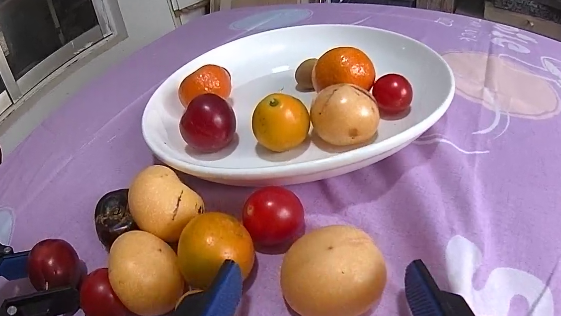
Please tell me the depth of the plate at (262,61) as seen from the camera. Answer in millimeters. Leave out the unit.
314

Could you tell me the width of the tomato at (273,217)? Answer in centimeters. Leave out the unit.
3.1

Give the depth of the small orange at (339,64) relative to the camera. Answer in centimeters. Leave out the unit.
20.7

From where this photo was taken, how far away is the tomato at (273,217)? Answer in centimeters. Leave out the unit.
14.8

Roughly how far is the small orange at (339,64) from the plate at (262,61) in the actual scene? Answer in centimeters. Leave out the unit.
14.3

